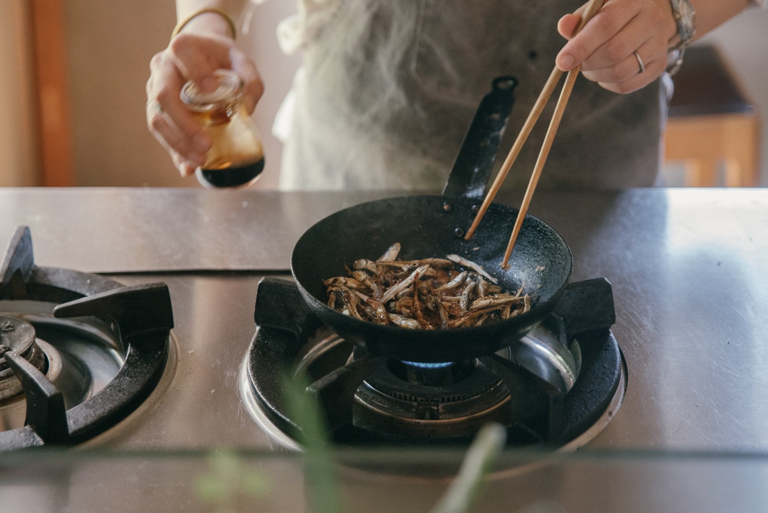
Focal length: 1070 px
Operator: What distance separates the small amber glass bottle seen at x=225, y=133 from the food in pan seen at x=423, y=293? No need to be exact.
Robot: Somewhere around 213 mm.
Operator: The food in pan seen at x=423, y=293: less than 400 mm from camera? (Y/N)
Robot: N
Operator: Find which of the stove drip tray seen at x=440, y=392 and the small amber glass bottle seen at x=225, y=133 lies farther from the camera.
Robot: The more distant is the small amber glass bottle.
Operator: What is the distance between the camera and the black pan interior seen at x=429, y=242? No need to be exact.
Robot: Looks like 874 mm.
